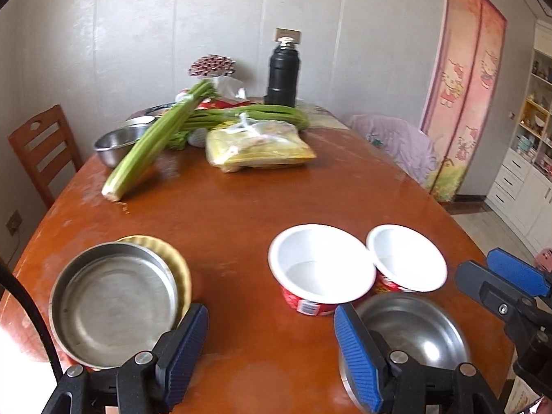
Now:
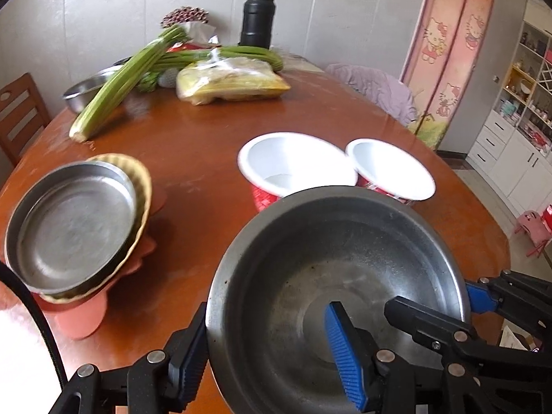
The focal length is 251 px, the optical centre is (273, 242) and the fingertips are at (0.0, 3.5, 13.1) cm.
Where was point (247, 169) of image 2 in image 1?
[278, 269]
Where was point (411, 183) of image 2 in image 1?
[425, 274]
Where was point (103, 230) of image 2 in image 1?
[145, 312]
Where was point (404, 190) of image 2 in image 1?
[418, 284]
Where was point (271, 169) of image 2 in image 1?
[298, 258]
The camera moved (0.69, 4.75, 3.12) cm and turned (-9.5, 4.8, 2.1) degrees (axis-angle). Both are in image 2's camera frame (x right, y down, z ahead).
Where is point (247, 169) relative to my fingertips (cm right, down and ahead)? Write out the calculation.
In image 1: (278, 269)
Lens distortion: small
With the camera's turn undone = (278, 269) rotated by (9.5, -4.8, -2.1) degrees = (257, 227)
Parallax in y = 227 - 169 = 58 px
Pixels from centre = 227 - 242 = -15 px
Depth = (focal length · move down - pixels from centre · move ahead) / parallax = (251 · 4.75 - (-15) · 3.12) / 58 = (1192.25 - (-46.8)) / 58 = 1239.05 / 58 = 21.4 cm
Right of the camera ≈ -2.2 cm
Down from the camera ≈ -6.4 cm
Offset = (right, down, depth) - fingertips = (-2.2, -6.4, 21.4) - (0.0, 3.5, 13.1) = (-2.2, -9.9, 8.3) cm
Is that point where the fingertips would close? no
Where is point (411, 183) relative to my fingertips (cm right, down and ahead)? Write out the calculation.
In image 1: (425, 274)
Lens distortion: too large to triangulate
Depth ≈ 26.7 cm
Right of the camera ≈ 16.8 cm
Down from the camera ≈ -7.1 cm
Offset = (right, down, depth) - fingertips = (16.8, -7.1, 26.7) - (0.0, 3.5, 13.1) = (16.8, -10.6, 13.6) cm
Is that point where the fingertips would close? no
